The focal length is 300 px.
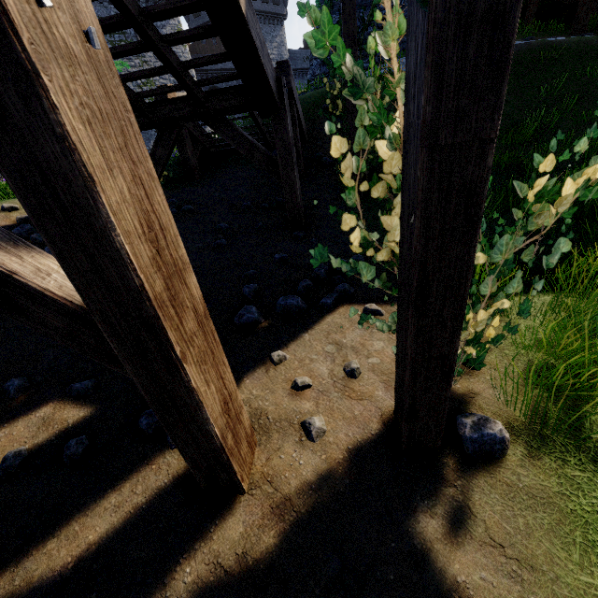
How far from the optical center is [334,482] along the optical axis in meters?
1.98

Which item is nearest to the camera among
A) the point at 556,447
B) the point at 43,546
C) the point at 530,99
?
the point at 43,546

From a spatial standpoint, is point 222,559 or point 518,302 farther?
point 518,302

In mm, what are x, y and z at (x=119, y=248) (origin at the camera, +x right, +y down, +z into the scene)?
(-620, -175, 1030)

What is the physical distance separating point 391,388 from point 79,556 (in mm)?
2351

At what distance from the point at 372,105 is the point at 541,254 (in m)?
4.05

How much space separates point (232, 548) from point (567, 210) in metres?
2.82

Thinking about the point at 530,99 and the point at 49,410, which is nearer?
the point at 49,410

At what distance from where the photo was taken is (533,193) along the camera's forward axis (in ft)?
5.60

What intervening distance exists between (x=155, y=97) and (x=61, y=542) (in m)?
8.60

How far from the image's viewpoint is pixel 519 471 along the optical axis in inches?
75.4

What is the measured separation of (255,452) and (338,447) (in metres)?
0.61

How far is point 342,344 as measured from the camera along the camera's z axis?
3121mm

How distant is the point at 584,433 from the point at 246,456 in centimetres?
232

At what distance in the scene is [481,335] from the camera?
2.28 meters

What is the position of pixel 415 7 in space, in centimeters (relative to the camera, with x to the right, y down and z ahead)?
(39, -98, 100)

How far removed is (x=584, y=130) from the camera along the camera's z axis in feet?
24.7

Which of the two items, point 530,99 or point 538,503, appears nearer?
point 538,503

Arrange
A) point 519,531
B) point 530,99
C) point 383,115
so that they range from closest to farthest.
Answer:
point 383,115 → point 519,531 → point 530,99

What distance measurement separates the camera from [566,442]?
202cm

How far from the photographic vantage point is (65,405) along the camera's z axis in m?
2.62

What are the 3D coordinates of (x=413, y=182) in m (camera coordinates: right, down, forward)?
(0.46, -0.47, 1.20)

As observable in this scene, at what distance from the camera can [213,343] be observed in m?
1.66
